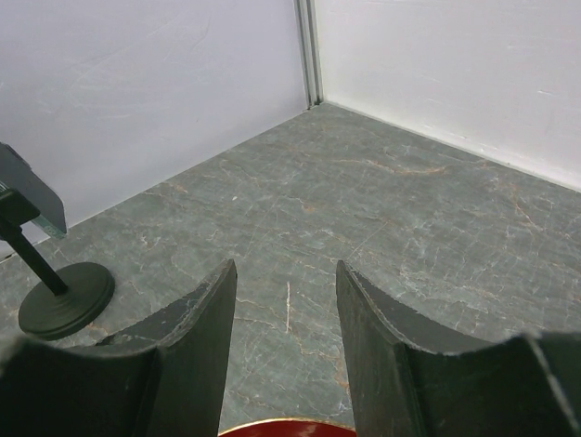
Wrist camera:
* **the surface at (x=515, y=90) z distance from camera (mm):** 506
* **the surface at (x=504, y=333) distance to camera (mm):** 342
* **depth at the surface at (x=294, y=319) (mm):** 390
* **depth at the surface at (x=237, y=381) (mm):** 346
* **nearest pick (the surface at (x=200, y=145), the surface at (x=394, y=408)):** surface at (x=394, y=408)
